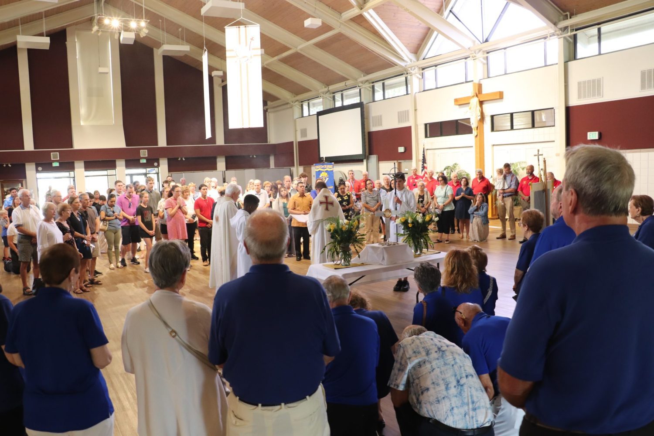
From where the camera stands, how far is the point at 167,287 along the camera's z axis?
7.35ft

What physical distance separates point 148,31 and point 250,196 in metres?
16.5

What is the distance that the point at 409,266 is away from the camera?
6180 millimetres

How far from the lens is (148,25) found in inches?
766

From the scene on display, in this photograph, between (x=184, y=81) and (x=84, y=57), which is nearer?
(x=84, y=57)

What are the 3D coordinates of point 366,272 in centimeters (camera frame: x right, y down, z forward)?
(45, 62, 587)

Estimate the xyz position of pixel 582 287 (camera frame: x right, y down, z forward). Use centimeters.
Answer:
(64, 18, 128)

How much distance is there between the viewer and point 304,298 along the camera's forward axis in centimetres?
196

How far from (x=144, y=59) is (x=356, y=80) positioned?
30.0ft

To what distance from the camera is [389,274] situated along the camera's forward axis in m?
6.36

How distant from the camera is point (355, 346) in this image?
103 inches

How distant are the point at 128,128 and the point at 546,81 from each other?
16.2 m

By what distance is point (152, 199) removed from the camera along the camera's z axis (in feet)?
38.9

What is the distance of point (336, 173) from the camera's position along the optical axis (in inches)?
819

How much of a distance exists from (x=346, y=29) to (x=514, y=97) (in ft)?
17.3

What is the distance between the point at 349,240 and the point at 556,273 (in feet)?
15.5

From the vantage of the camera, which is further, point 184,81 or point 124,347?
point 184,81

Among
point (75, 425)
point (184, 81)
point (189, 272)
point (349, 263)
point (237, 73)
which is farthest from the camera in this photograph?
point (184, 81)

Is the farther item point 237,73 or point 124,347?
point 237,73

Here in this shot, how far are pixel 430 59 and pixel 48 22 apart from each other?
1338 centimetres

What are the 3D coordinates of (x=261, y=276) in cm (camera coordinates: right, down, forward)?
(-25, 23, 198)

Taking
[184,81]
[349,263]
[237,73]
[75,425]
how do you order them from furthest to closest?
[184,81]
[237,73]
[349,263]
[75,425]

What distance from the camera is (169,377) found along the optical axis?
2.21 meters
